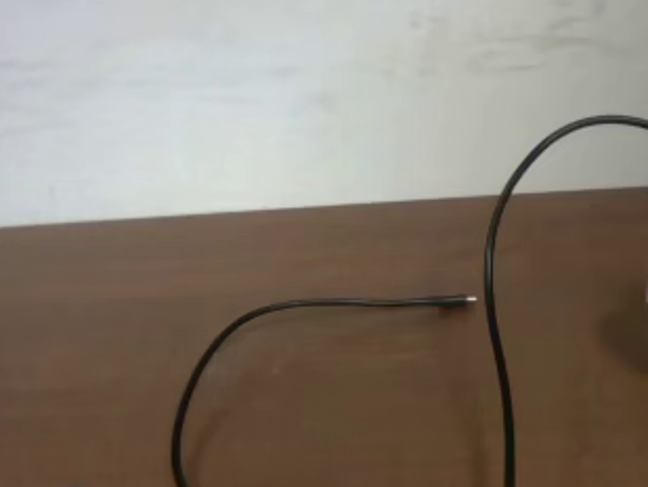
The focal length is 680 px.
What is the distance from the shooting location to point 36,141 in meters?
0.651

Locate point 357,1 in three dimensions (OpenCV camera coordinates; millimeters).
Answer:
(29, -193, 554)

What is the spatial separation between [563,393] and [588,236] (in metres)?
0.196

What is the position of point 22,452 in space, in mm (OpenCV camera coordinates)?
(-161, 114, 391)

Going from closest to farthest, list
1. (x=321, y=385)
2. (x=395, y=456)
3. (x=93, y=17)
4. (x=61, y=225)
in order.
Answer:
(x=395, y=456) → (x=321, y=385) → (x=93, y=17) → (x=61, y=225)

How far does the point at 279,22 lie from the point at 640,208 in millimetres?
336

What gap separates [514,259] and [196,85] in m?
0.307

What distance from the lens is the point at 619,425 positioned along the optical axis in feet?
1.080

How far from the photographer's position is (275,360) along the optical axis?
43.0cm

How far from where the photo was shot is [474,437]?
1.117 ft

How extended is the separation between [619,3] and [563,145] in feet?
0.405

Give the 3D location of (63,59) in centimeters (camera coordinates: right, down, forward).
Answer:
(-21.2, -15.2, 61.4)

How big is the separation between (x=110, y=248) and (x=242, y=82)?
181mm

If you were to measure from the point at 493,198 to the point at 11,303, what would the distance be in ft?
1.311

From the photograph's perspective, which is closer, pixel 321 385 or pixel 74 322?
pixel 321 385

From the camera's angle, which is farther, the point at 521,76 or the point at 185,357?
the point at 521,76

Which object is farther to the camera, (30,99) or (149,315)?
(30,99)

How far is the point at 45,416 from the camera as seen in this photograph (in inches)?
16.43

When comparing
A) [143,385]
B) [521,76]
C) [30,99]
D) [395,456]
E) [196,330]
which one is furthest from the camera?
[30,99]

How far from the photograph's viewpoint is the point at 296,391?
1.313 ft

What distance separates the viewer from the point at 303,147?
24.27 inches

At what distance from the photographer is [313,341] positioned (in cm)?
44.3

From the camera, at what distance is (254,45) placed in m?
0.583
